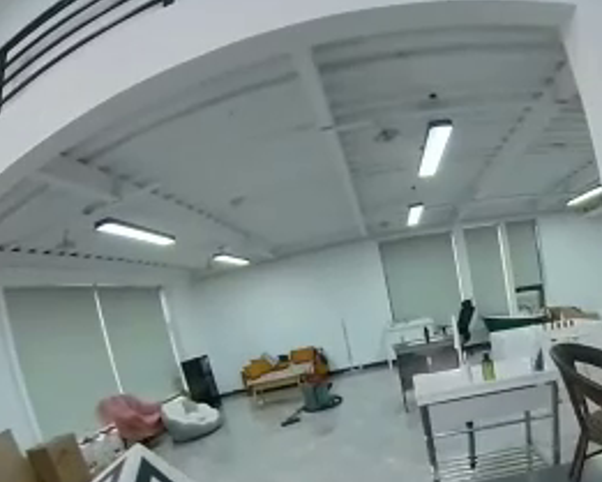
| the surface at x=349, y=257 z-depth | 5.03 m |
| the surface at x=231, y=174 z-depth | 3.56 m |
| the surface at x=167, y=386 z-depth | 5.34 m |
| the surface at x=284, y=178 z-depth | 3.88 m |
